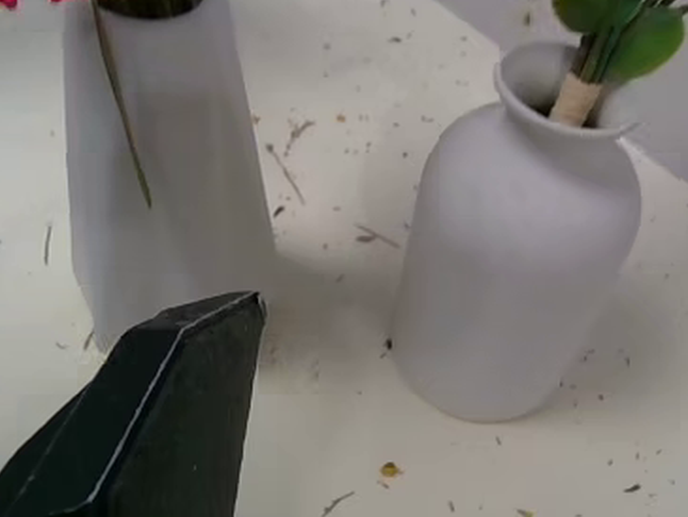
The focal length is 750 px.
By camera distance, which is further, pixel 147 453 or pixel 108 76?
pixel 108 76

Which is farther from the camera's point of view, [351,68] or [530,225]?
[351,68]

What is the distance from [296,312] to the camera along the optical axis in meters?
0.331

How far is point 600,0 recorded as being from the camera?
20.5 cm

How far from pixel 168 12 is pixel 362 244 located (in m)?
0.169

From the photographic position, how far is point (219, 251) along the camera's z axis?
268 millimetres

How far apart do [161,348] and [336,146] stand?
337 millimetres

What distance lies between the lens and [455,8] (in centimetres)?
51.9

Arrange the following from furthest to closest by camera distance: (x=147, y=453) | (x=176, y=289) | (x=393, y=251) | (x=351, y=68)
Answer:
1. (x=351, y=68)
2. (x=393, y=251)
3. (x=176, y=289)
4. (x=147, y=453)

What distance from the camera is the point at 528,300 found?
0.820ft

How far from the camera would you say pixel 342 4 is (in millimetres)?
506

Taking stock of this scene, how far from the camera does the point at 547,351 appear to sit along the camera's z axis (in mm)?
270

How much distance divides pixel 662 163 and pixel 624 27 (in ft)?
0.790

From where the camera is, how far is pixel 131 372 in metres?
0.075

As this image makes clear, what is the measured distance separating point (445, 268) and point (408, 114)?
0.629 ft

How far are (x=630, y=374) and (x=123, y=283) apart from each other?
0.216 m

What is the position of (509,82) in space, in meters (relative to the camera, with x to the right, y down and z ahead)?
(0.053, -0.057, 0.235)

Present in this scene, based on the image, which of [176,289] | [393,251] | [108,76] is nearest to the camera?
[108,76]

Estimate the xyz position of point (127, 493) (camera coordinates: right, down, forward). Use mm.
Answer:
(-18, 19, 64)

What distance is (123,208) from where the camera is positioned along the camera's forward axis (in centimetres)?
24.5

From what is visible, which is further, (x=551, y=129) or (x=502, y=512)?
(x=502, y=512)

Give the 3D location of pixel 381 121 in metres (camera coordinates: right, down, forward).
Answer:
(0.022, -0.079, 0.427)

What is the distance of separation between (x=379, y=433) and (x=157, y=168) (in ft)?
0.441
